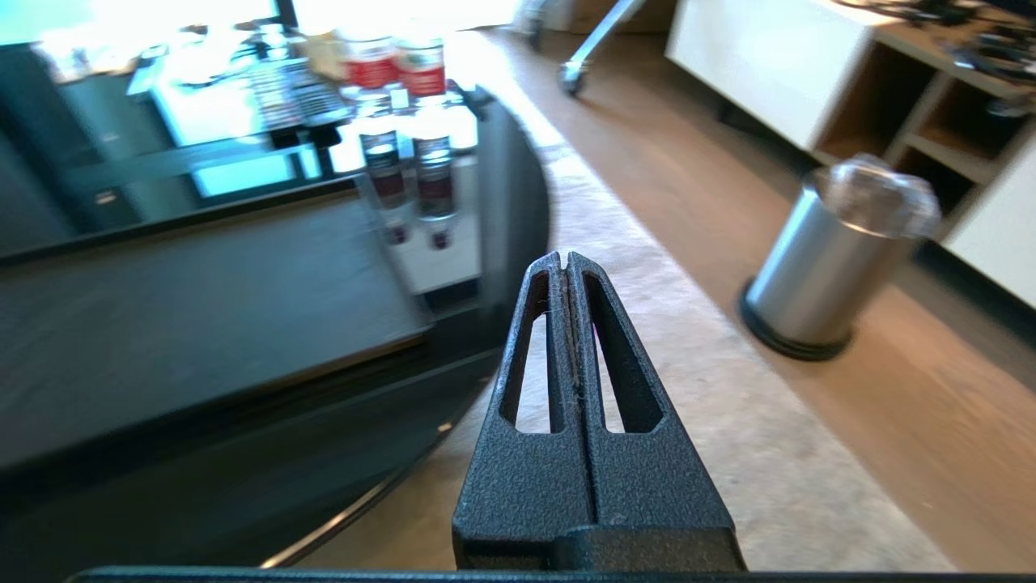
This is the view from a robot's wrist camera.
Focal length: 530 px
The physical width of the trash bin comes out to 7.5 in.
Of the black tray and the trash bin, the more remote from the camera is the trash bin.
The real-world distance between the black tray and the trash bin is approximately 36.5 in.
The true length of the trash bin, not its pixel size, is 14.7 in.
